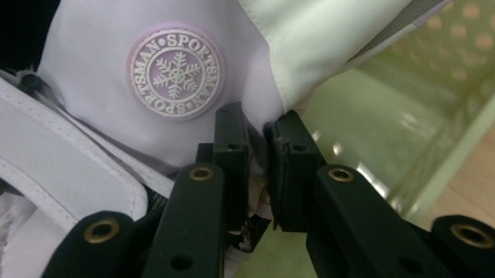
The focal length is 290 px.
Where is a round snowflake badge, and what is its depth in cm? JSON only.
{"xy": [177, 70], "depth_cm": 9.1}
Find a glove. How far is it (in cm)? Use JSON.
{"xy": [223, 29], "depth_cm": 9.2}
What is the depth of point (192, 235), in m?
0.053
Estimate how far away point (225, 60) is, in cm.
9.4
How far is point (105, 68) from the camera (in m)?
0.092
